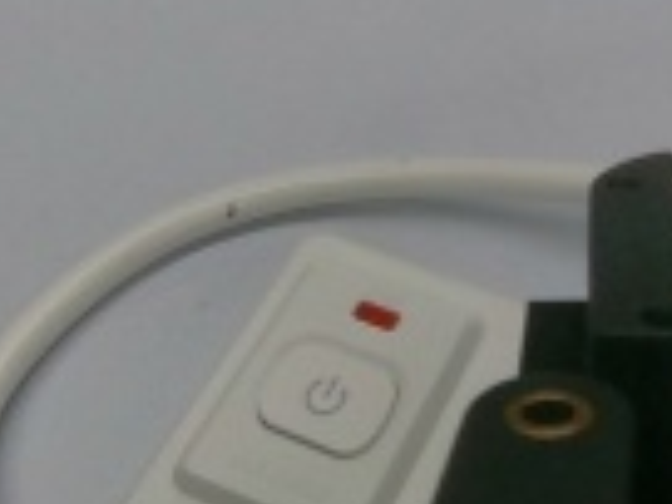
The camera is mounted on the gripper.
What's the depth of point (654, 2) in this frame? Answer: 8.6 inches.
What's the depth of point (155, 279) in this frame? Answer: 8.0 inches.
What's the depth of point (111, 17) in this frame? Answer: 9.6 inches.
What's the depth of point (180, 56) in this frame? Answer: 9.2 inches.
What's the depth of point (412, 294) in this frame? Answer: 6.3 inches.
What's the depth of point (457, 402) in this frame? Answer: 6.0 inches.
